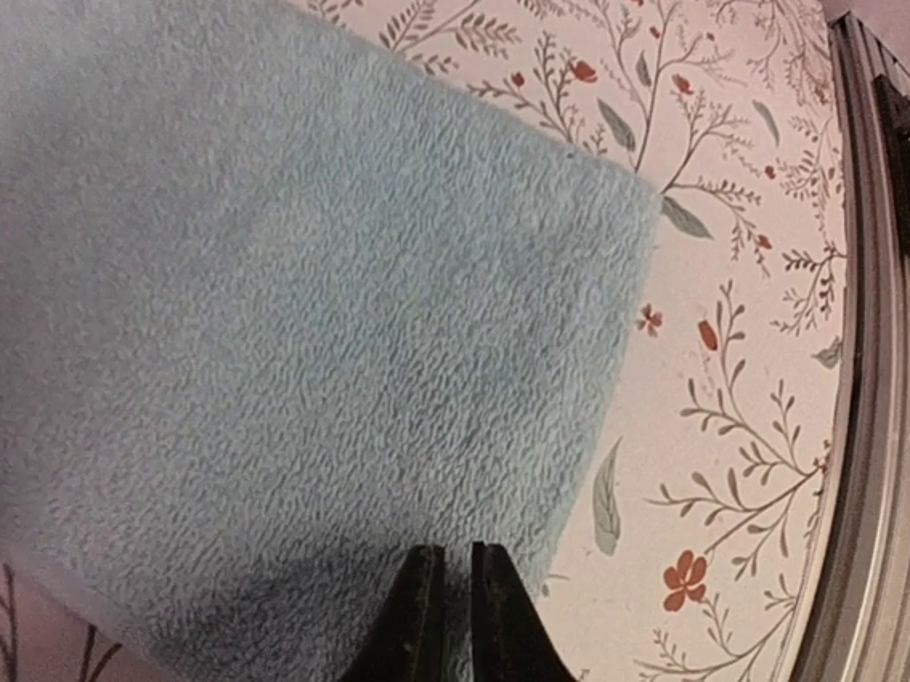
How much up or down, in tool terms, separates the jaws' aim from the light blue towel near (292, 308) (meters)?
up 0.031 m
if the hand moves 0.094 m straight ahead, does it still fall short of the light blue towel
nope
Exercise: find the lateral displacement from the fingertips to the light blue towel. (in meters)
left 0.038 m
